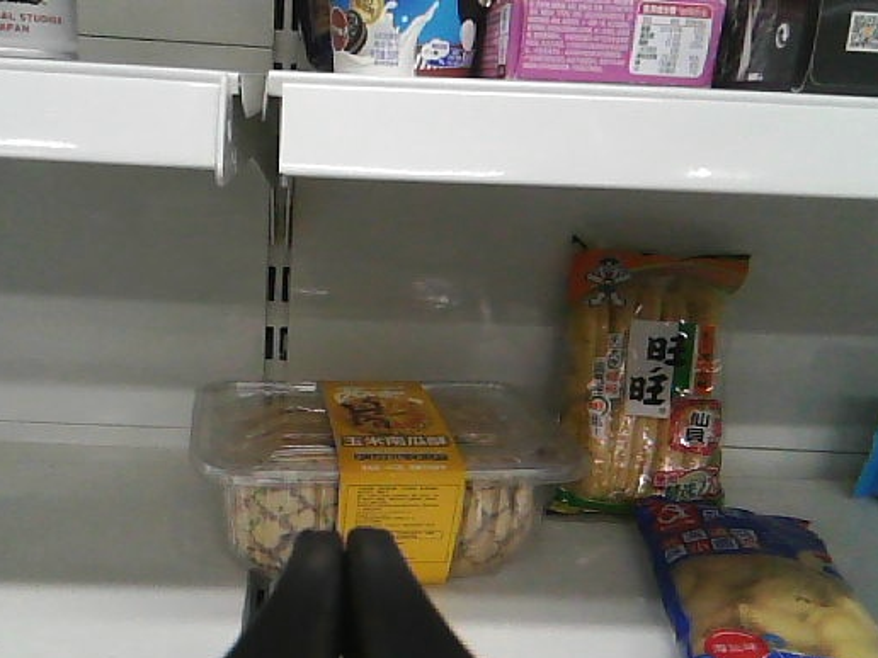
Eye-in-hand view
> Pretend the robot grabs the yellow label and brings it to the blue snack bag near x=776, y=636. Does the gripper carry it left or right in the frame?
Right.
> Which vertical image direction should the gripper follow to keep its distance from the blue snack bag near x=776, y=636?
Up.
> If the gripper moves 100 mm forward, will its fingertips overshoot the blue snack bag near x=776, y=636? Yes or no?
No.
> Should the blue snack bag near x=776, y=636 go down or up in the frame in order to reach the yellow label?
Up.
